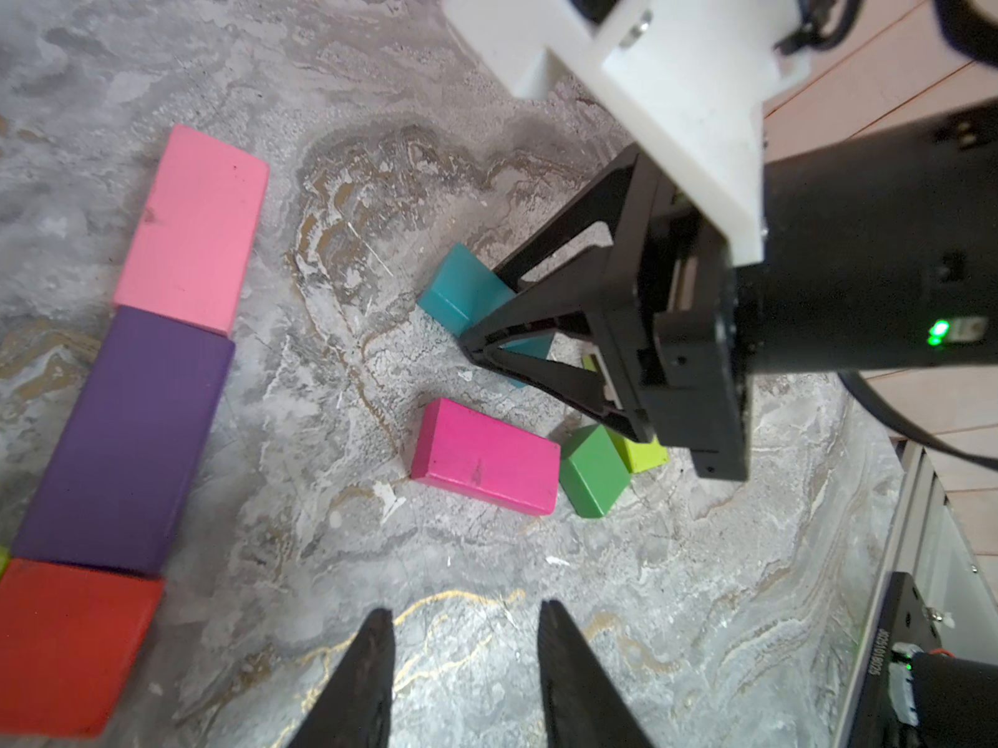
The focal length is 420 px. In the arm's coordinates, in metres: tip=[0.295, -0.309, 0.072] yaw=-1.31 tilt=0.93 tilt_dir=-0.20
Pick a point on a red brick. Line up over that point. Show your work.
Red brick: pixel (47, 647)
Where the gripper would land: (381, 593)
Error right in the image ~ -0.080 m
Error up in the image ~ -0.004 m
Image right, in the arm's axes = (cos(yaw), sin(yaw)) = (cos(-1.31), sin(-1.31)) = (0.258, -0.966)
Image up, in the arm's axes = (-sin(yaw), cos(yaw)) = (0.966, 0.258)
Move = error right * image right + error up * image up = -0.080 * (0.258, -0.966) + (-0.004) * (0.966, 0.258) = (-0.025, 0.076) m
Target = tip + move = (0.295, -0.309) + (-0.025, 0.076) = (0.270, -0.233) m
Length of the move = sqrt((-0.025)**2 + 0.076**2) = 0.080 m
Lined up before moving (within 0.02 m)? 0.080 >= 0.02, so no
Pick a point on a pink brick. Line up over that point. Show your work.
Pink brick: pixel (193, 226)
Where the gripper would land: (381, 593)
Error right in the image ~ -0.071 m
Error up in the image ~ 0.099 m
Image right, in the arm's axes = (cos(yaw), sin(yaw)) = (cos(-1.31), sin(-1.31)) = (0.258, -0.966)
Image up, in the arm's axes = (-sin(yaw), cos(yaw)) = (0.966, 0.258)
Move = error right * image right + error up * image up = -0.071 * (0.258, -0.966) + 0.099 * (0.966, 0.258) = (0.077, 0.094) m
Target = tip + move = (0.295, -0.309) + (0.077, 0.094) = (0.372, -0.215) m
Length of the move = sqrt(0.077**2 + 0.094**2) = 0.122 m
Lined up before moving (within 0.02 m)? 0.122 >= 0.02, so no
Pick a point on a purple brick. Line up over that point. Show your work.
Purple brick: pixel (125, 440)
Where the gripper would land: (381, 593)
Error right in the image ~ -0.075 m
Error up in the image ~ 0.039 m
Image right, in the arm's axes = (cos(yaw), sin(yaw)) = (cos(-1.31), sin(-1.31)) = (0.258, -0.966)
Image up, in the arm's axes = (-sin(yaw), cos(yaw)) = (0.966, 0.258)
Move = error right * image right + error up * image up = -0.075 * (0.258, -0.966) + 0.039 * (0.966, 0.258) = (0.018, 0.083) m
Target = tip + move = (0.295, -0.309) + (0.018, 0.083) = (0.313, -0.226) m
Length of the move = sqrt(0.018**2 + 0.083**2) = 0.085 m
Lined up before moving (within 0.02 m)? 0.085 >= 0.02, so no
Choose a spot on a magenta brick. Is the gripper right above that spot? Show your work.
Magenta brick: pixel (484, 457)
Where the gripper would land: (381, 593)
Error right in the image ~ 0.032 m
Error up in the image ~ 0.043 m
Image right, in the arm's axes = (cos(yaw), sin(yaw)) = (cos(-1.31), sin(-1.31)) = (0.258, -0.966)
Image up, in the arm's axes = (-sin(yaw), cos(yaw)) = (0.966, 0.258)
Move = error right * image right + error up * image up = 0.032 * (0.258, -0.966) + 0.043 * (0.966, 0.258) = (0.050, -0.020) m
Target = tip + move = (0.295, -0.309) + (0.050, -0.020) = (0.345, -0.329) m
Length of the move = sqrt(0.050**2 + (-0.020)**2) = 0.054 m
Lined up (within 0.02 m)? 0.054 >= 0.02, so no
